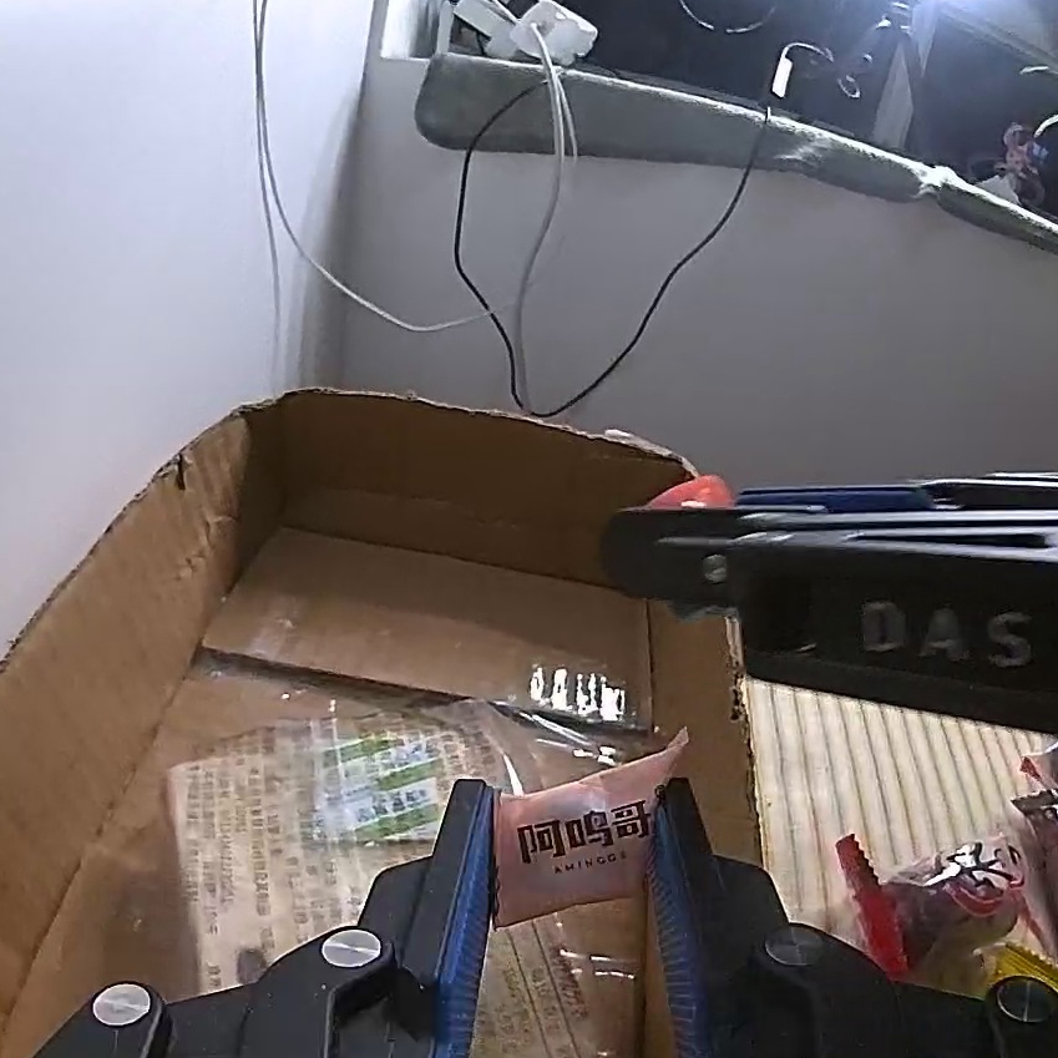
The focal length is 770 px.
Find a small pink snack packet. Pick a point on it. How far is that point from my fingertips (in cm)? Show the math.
Where the fingertips would meet: at (571, 806), depth ≈ 13.1 cm
Small pink snack packet: at (573, 859), depth ≈ 11.9 cm
Forward = object depth - fingertip depth = 11.9 - 13.1 = -1.2 cm
Right of the fingertips ≈ 0.0 cm
Down from the fingertips ≈ 0.6 cm
Total distance = √(forward² + right² + down²) = √((-1.2)² + 0.0² + 0.6²) = 1.3 cm
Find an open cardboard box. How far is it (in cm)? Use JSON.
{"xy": [87, 676], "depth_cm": 17.4}
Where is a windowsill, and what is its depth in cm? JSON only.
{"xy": [587, 112], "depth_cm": 50.7}
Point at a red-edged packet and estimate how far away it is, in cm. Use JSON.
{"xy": [910, 899], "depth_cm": 18.6}
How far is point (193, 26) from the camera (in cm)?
24.2
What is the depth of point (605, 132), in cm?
51.7
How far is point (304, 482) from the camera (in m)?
0.288
